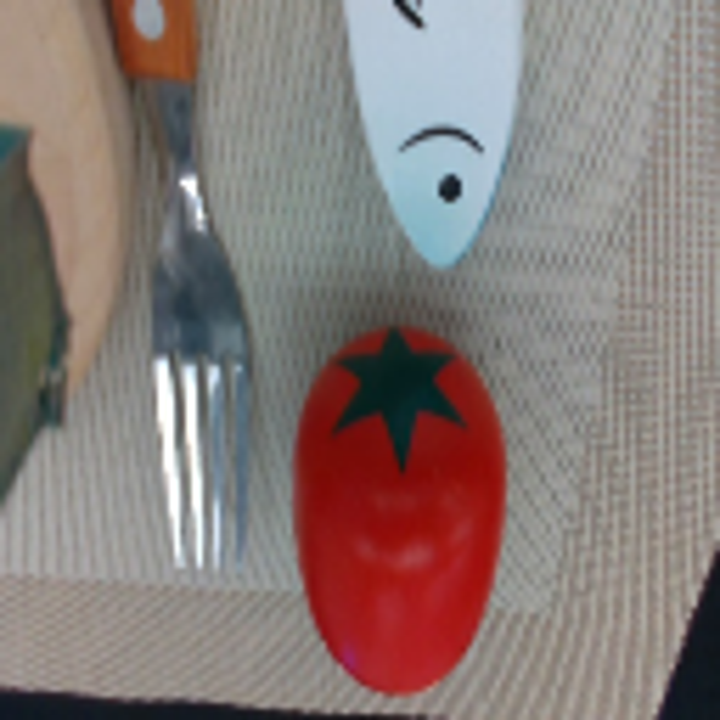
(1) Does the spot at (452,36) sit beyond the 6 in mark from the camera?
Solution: No
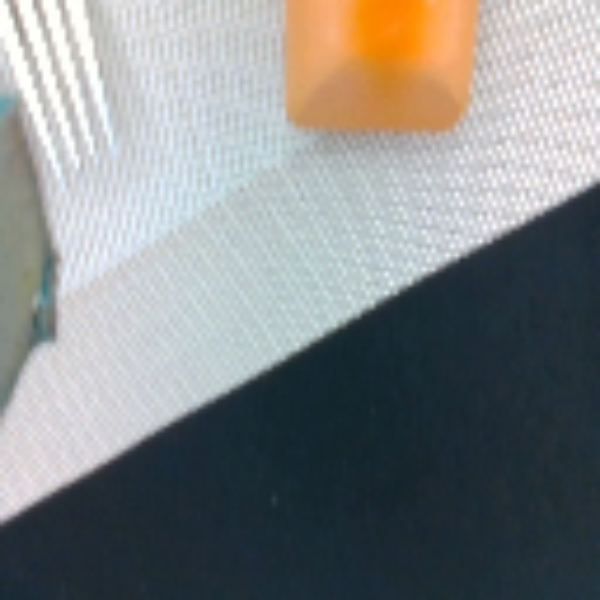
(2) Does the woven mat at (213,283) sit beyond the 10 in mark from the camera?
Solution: No
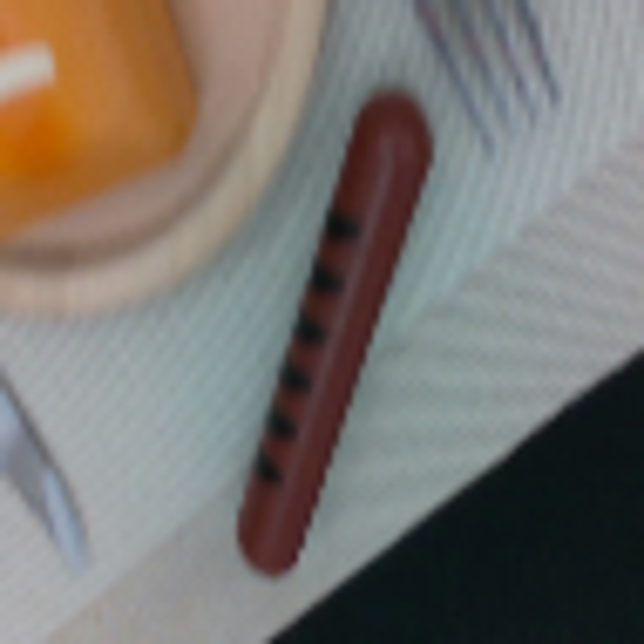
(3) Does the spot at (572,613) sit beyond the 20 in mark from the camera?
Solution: No
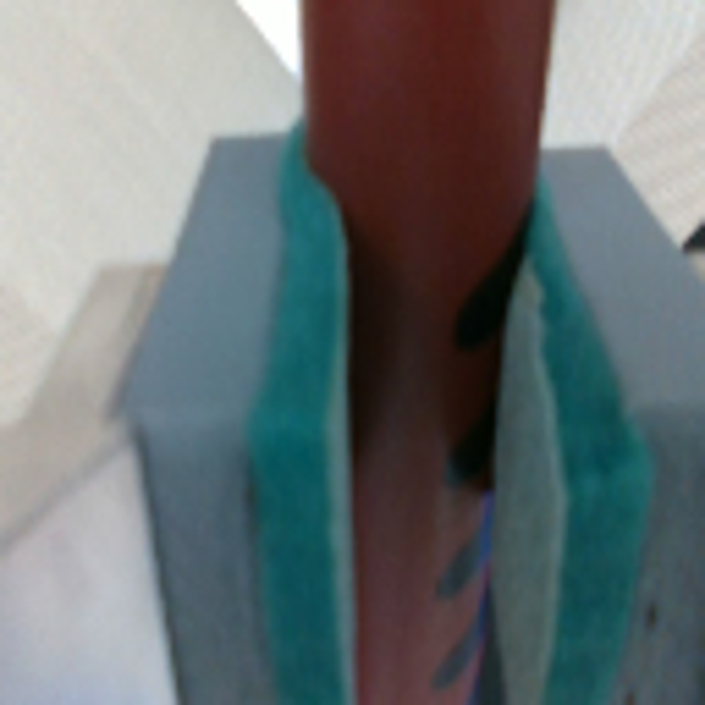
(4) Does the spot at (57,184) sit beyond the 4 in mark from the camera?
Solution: Yes
